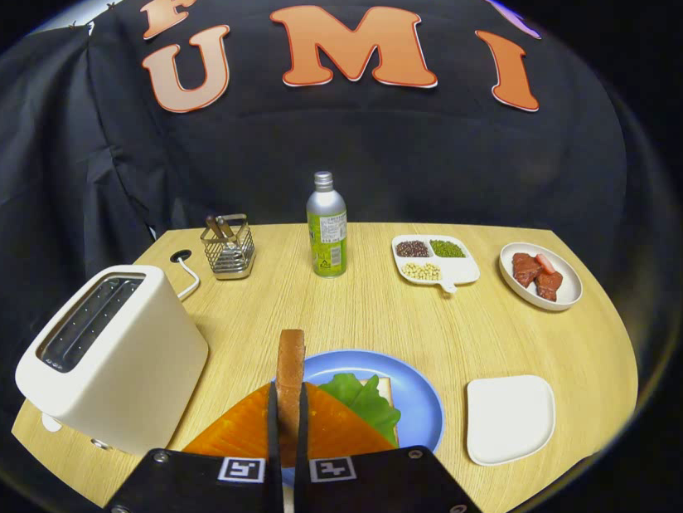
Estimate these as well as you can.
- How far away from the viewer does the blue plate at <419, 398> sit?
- Around 25.8 cm.
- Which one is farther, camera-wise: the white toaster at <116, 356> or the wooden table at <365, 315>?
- I think the wooden table.
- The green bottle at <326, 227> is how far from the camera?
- I'd say 42.5 cm.
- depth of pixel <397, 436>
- Estimated at 21.8 cm.
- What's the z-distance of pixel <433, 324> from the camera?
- The camera is 38.0 cm from pixel <433, 324>.
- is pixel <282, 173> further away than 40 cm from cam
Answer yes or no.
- Yes
